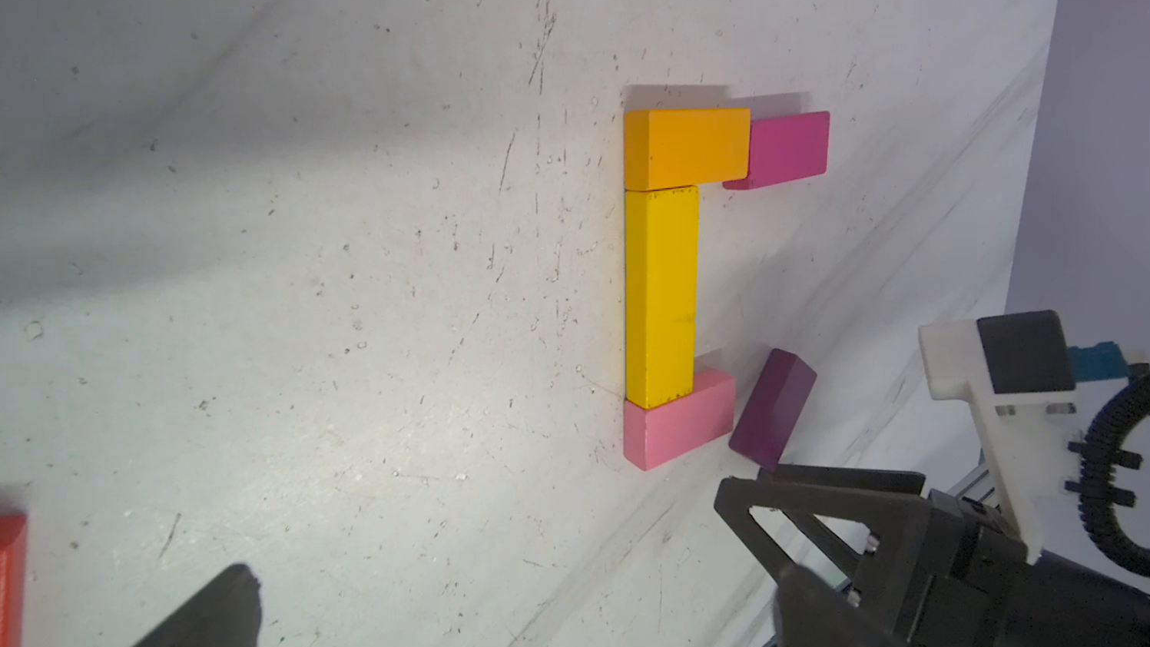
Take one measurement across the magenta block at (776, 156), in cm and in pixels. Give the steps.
Physical size ~ 2.9 cm
Opposite edges: (772, 118), (780, 184)
Size in the image = sqrt((780 - 772)**2 + (184 - 118)**2) = 66 px
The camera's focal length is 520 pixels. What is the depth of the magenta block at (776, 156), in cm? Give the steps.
Depth = focal length * physical size / size in the image = 520 * 2.9 / 66 = 22.8 cm
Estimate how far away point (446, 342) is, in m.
0.193
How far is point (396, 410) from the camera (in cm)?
18.8
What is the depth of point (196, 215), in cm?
14.6
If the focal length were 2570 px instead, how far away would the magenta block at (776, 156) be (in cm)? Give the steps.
Depth = focal length * physical size / size in the image = 2570 * 2.9 / 66 = 112.9 cm
